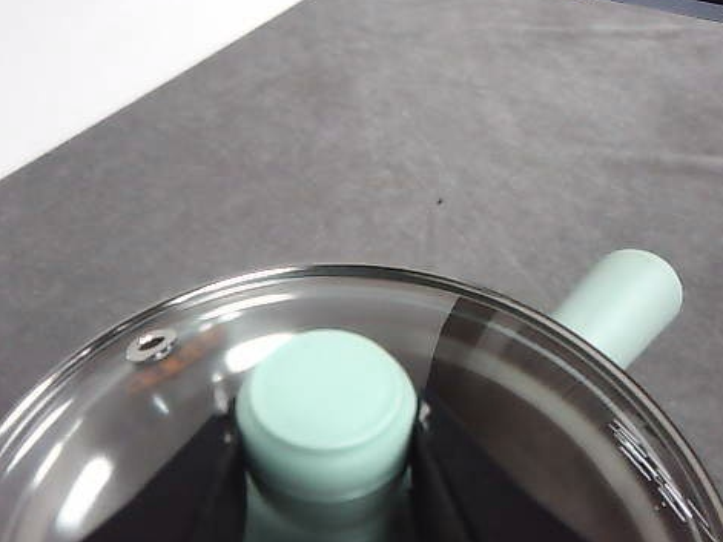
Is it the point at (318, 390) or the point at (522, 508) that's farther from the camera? the point at (318, 390)
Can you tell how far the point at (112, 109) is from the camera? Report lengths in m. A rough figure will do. 0.57 m
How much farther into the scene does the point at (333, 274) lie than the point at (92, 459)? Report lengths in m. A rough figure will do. 0.03 m
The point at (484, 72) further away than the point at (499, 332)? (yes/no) yes
